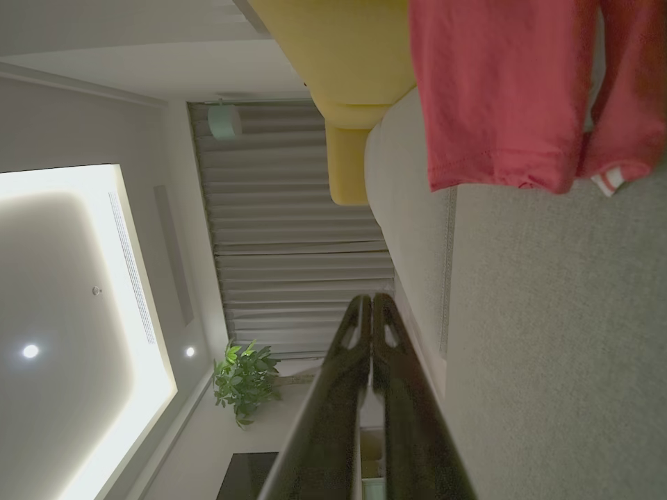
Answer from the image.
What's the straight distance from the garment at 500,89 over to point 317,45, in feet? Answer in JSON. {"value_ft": 1.9}
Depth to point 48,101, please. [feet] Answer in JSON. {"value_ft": 7.5}
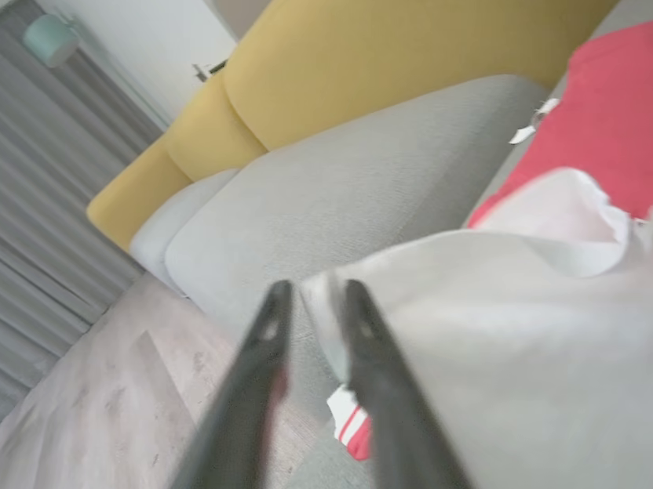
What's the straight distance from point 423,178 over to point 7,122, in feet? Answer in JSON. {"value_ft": 11.0}
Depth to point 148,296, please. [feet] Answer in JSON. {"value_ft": 8.0}
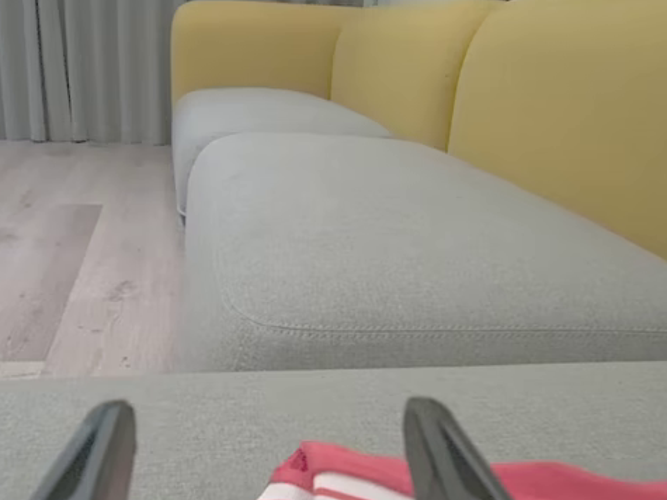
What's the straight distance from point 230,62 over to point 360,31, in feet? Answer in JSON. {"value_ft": 1.8}
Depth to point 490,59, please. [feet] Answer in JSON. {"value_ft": 4.9}
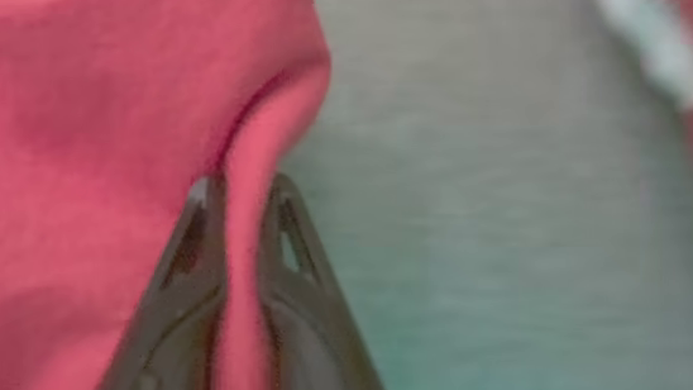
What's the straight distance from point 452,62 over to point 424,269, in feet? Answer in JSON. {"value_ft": 0.2}
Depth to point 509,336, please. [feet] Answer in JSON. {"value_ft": 0.4}
